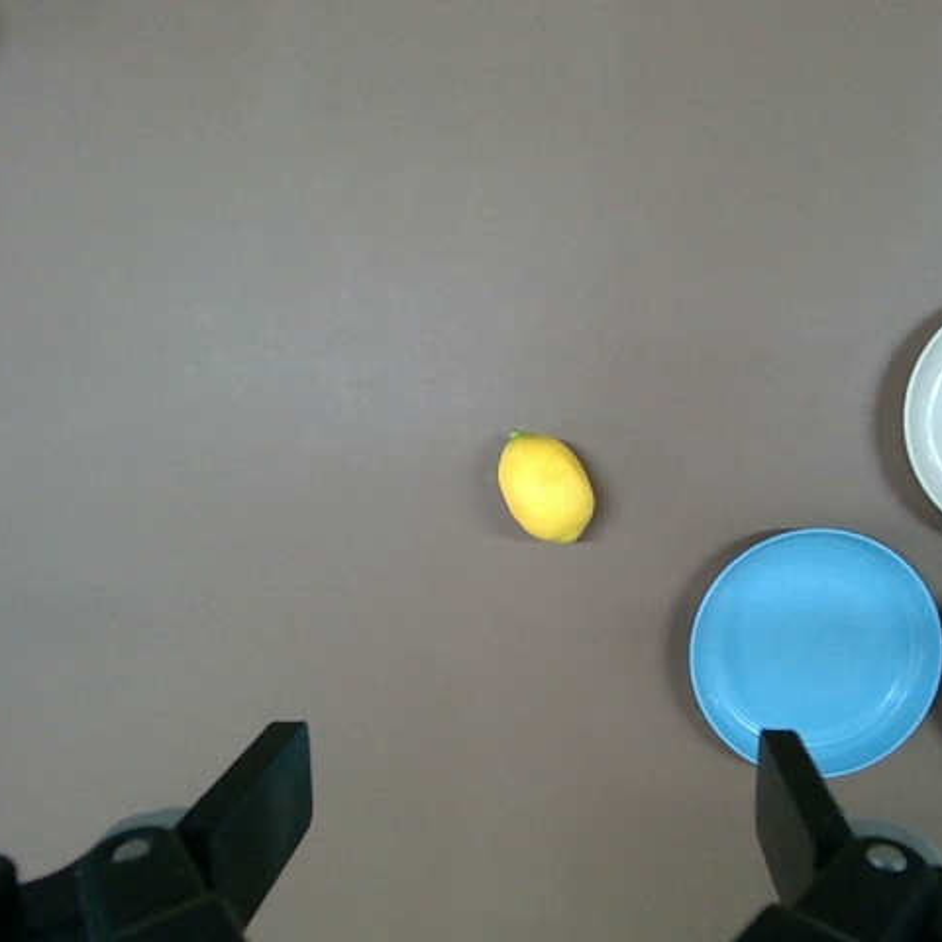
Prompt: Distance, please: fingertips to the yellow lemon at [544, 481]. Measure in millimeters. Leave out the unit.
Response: 389

